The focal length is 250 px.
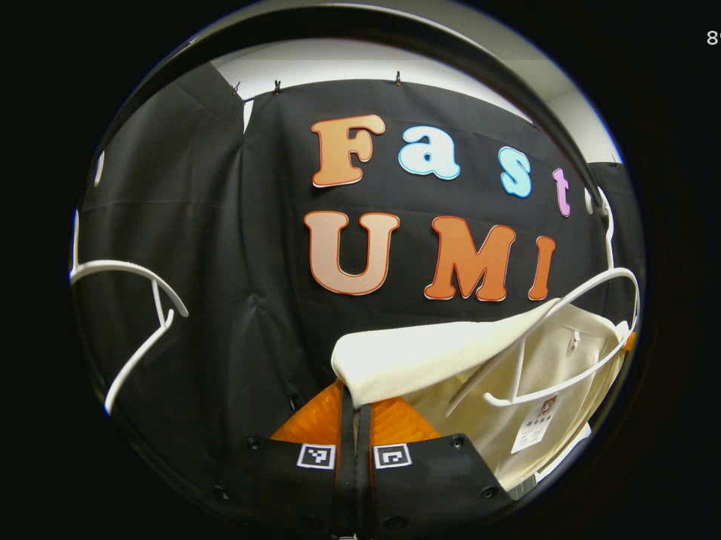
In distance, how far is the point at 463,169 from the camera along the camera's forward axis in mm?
682

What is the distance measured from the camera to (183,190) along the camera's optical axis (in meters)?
0.553

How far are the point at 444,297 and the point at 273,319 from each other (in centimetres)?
61.3

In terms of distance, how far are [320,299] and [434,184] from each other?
57.3 centimetres

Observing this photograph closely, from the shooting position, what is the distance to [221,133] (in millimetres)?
659

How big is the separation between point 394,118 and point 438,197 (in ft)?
1.240

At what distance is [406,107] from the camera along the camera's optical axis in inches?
26.95

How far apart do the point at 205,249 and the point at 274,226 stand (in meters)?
0.261

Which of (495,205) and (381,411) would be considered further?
(495,205)

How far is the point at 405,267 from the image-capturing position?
2.418ft

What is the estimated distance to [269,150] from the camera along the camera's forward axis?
76.0 cm

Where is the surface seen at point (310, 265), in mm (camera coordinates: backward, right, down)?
(-776, -164, -16)

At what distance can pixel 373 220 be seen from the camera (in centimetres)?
72.3

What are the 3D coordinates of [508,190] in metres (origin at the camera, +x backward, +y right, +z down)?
(-0.670, 0.509, -0.310)

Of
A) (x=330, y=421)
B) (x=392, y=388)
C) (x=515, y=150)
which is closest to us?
(x=330, y=421)

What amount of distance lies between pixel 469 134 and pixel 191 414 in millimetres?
1473

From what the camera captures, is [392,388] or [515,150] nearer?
[392,388]

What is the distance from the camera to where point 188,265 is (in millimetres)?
593

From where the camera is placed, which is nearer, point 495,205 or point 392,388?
point 392,388

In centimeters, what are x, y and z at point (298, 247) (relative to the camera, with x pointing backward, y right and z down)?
(-78.1, -20.7, -8.5)

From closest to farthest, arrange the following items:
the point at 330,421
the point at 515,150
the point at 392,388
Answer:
1. the point at 330,421
2. the point at 392,388
3. the point at 515,150

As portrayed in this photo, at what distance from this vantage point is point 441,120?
2.207 feet

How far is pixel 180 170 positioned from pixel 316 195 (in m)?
0.473
